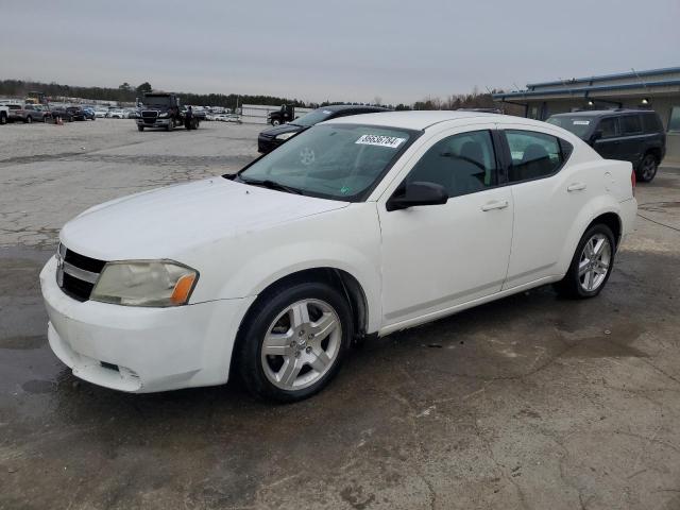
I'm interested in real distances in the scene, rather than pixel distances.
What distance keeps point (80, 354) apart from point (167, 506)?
37.6 inches

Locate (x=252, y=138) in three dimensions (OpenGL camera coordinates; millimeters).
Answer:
(-4728, 6275, -30453)

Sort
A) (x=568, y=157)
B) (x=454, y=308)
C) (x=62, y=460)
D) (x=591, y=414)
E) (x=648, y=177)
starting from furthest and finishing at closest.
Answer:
1. (x=648, y=177)
2. (x=568, y=157)
3. (x=454, y=308)
4. (x=591, y=414)
5. (x=62, y=460)

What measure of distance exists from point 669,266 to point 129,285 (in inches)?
239

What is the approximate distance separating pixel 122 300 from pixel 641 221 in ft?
28.7

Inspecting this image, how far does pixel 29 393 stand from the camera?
10.9 ft

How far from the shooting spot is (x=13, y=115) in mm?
39406

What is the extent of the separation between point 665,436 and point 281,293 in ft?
7.16

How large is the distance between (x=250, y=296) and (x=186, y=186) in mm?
1475

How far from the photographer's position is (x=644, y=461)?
9.13ft

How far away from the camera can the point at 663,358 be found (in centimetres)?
398

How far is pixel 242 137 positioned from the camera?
102ft

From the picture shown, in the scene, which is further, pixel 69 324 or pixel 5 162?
pixel 5 162

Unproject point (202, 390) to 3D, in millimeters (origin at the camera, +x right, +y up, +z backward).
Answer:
(-830, -817, -3406)

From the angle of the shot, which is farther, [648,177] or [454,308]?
[648,177]

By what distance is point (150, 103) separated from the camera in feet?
113

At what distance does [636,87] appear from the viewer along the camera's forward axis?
2472 centimetres

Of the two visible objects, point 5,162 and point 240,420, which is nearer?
point 240,420

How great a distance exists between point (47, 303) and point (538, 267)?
3.44m

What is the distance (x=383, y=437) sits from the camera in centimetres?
295

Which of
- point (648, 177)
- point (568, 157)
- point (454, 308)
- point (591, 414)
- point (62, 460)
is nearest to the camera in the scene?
point (62, 460)

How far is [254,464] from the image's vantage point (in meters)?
2.72

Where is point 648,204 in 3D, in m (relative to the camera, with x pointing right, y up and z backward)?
(6.08, 0.99, -11.12)
